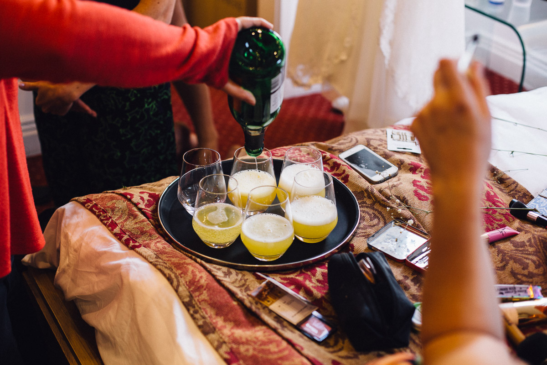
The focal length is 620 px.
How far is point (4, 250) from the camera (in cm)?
104.7
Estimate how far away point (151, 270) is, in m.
1.029
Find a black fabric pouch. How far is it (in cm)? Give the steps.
Location: (369, 301)
Edges: (343, 253), (394, 347)
Size in pixels = sqrt((394 - 343)^2 + (347 - 253)^2) = 107 px
Actual size: about 15.9 cm
Distance = focal length * actual size / size in pixels = 620 * 15.9 / 107 = 92.1 cm
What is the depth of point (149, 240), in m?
1.107
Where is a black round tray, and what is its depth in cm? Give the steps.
Location: (238, 249)
Edges: (166, 231), (353, 233)
Size in pixels = sqrt((353 - 166)^2 + (233 - 231)^2) = 187 px
Actual size: about 33.3 cm
Distance = focal length * actual size / size in pixels = 620 * 33.3 / 187 = 110.4 cm
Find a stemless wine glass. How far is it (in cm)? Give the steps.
Location: (218, 211)
Edges: (217, 247), (218, 173)
Size in pixels = sqrt((218 - 217)^2 + (247 - 173)^2) = 74 px
Actual size: about 13.0 cm
Distance = focal length * actual size / size in pixels = 620 * 13.0 / 74 = 108.9 cm
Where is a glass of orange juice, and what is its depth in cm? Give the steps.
Location: (267, 224)
Edges: (265, 186), (268, 260)
Size in pixels = sqrt((268 - 265)^2 + (260 - 186)^2) = 74 px
Actual size: about 12.4 cm
Distance = focal length * actual size / size in pixels = 620 * 12.4 / 74 = 103.9 cm
